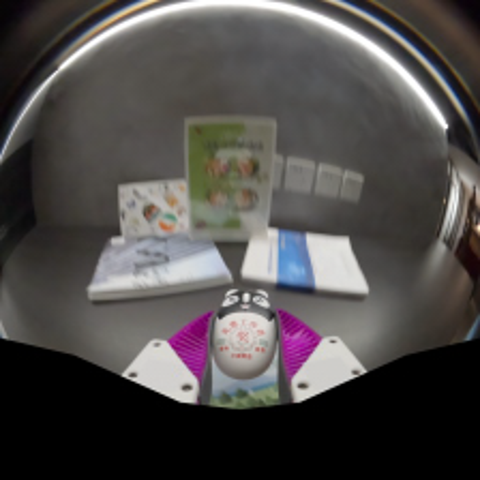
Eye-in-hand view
how wide the booklet @ (228,161) is (mm)? Answer in a sentence.
The booklet @ (228,161) is approximately 205 millimeters in width.
Checking: how far is the booklet @ (228,161) from my camera right now (mm)? Answer in a sentence.
The booklet @ (228,161) is at a depth of 417 millimeters.
